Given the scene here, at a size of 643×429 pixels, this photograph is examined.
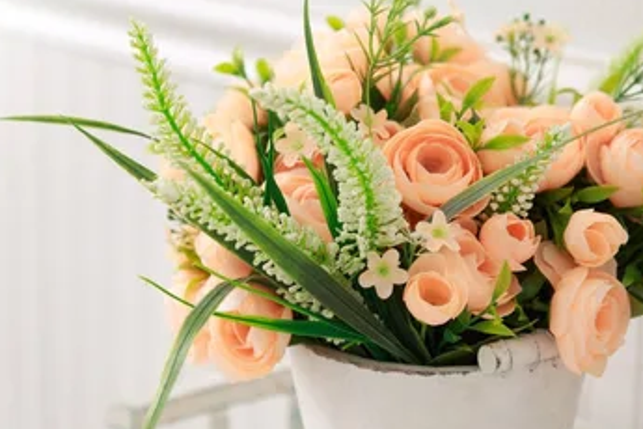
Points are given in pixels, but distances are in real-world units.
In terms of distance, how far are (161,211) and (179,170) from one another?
28.2 inches

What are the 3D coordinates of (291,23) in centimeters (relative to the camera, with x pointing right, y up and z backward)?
(-3, 18, -141)

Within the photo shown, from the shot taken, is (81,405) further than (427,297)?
Yes

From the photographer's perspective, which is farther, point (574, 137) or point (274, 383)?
point (274, 383)

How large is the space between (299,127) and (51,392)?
104 centimetres

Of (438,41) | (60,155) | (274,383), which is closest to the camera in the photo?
(438,41)

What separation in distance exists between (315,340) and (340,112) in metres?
0.15

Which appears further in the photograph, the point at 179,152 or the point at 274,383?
the point at 274,383

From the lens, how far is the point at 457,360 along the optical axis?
879 mm

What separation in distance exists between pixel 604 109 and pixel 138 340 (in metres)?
0.88

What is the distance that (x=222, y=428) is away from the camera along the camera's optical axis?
120 centimetres

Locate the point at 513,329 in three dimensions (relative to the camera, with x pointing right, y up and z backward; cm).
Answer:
(11, -7, -88)

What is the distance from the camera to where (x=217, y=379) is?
1.24 metres

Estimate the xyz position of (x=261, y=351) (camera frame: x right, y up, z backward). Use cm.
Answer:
(-4, -8, -87)

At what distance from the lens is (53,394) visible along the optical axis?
69.6 inches

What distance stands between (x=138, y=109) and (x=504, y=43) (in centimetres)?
49

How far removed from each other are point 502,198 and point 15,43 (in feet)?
3.36

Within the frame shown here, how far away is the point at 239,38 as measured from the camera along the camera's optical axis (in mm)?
1463

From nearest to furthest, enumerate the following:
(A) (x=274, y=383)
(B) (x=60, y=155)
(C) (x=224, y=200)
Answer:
(C) (x=224, y=200) → (A) (x=274, y=383) → (B) (x=60, y=155)

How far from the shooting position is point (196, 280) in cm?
92

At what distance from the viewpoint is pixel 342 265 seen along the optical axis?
0.83 meters

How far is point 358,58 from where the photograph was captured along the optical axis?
0.91 meters

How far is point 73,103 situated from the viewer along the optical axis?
5.51 feet
